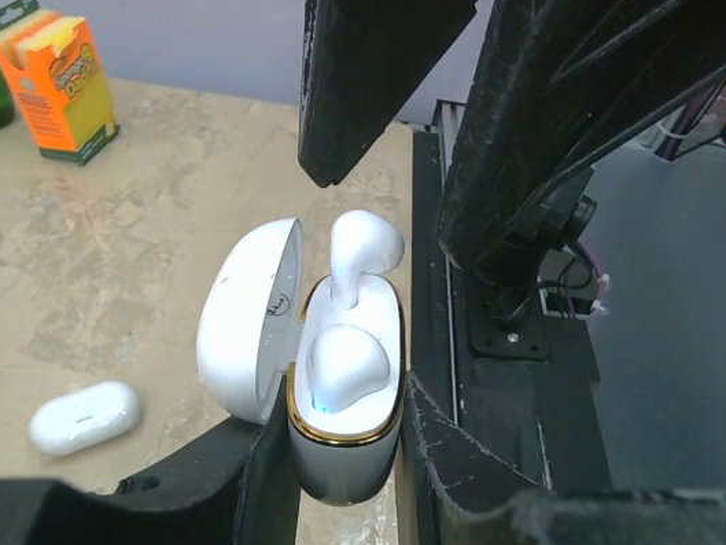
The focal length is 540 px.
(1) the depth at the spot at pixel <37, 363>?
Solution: 39.9 centimetres
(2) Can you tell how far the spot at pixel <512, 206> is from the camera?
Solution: 10.6 centimetres
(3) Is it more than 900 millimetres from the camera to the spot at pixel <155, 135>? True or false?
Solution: false
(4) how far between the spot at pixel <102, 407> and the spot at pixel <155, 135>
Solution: 33.9 centimetres
